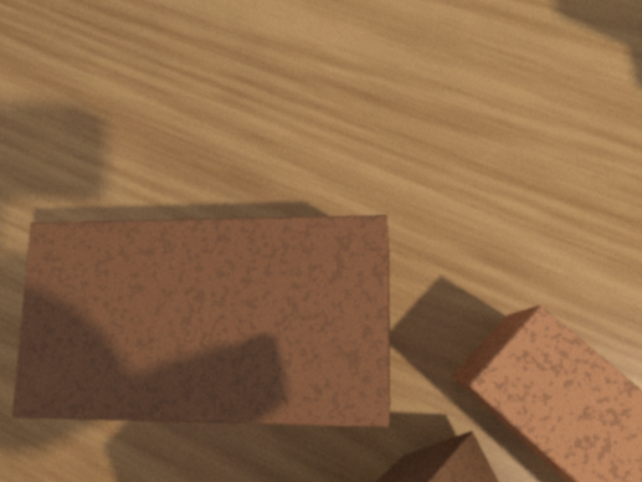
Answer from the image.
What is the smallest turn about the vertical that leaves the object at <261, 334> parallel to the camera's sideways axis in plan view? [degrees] 1
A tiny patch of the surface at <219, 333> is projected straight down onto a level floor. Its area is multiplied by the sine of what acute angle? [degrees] 90
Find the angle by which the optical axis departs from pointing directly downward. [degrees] 14
